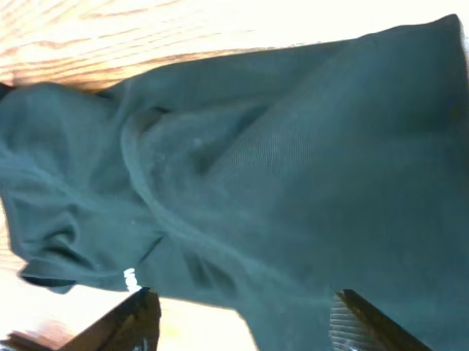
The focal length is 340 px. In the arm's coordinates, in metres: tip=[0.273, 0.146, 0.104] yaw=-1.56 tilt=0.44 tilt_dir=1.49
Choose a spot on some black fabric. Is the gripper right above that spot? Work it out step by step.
Black fabric: pixel (269, 175)
Where the gripper would land: (322, 191)
Gap right in the picture ≈ -0.025 m
Gap up in the picture ≈ 0.007 m
Picture right, in the arm's axes = (cos(yaw), sin(yaw)) = (cos(-1.56), sin(-1.56)) = (0.011, -1.000)
Picture up, in the arm's axes = (-sin(yaw), cos(yaw)) = (1.000, 0.011)
Move = gap right × picture right + gap up × picture up = -0.025 × (0.011, -1.000) + 0.007 × (1.000, 0.011) = (0.007, 0.025) m
Goal = tip + move = (0.273, 0.146) + (0.007, 0.025) = (0.280, 0.171) m
Distance to move = √(0.007² + 0.025²) = 0.026 m
Lined up (within 0.02 m)? 0.026 ≥ 0.02, so no
